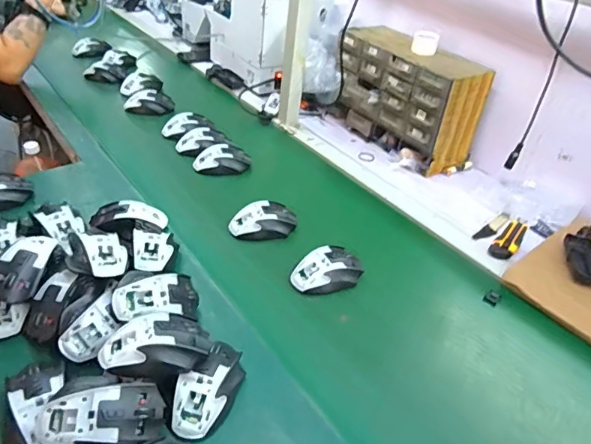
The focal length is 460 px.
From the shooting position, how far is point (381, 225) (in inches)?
33.77

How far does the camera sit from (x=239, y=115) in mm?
1226

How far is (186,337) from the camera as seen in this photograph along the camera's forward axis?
526 mm

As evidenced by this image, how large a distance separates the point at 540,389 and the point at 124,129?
95.9 cm

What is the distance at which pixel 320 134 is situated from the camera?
113.8 cm

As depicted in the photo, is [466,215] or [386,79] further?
[386,79]

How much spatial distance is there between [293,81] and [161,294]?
0.693 meters

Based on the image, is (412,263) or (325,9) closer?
(412,263)

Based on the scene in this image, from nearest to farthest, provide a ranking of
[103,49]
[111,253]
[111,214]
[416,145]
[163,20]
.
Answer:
1. [111,253]
2. [111,214]
3. [416,145]
4. [103,49]
5. [163,20]

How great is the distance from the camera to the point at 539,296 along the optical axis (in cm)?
73.9

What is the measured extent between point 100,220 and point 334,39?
30.79 inches

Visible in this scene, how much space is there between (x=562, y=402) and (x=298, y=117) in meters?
0.832

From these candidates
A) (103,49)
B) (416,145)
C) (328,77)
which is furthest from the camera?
(103,49)

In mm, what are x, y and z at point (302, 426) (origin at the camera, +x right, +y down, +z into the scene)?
(8, 234, 530)

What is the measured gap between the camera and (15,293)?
57.2 centimetres

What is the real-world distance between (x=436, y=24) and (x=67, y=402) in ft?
3.479

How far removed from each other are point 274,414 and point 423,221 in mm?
495

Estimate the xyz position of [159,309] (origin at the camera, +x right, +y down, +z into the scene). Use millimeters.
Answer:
(-166, 107, 564)

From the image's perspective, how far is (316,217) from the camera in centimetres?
86.7

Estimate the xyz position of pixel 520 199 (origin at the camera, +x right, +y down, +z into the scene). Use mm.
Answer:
(463, -47, 950)

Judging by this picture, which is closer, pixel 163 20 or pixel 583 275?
pixel 583 275

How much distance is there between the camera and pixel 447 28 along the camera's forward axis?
3.525ft

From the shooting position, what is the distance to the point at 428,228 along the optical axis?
87.4cm
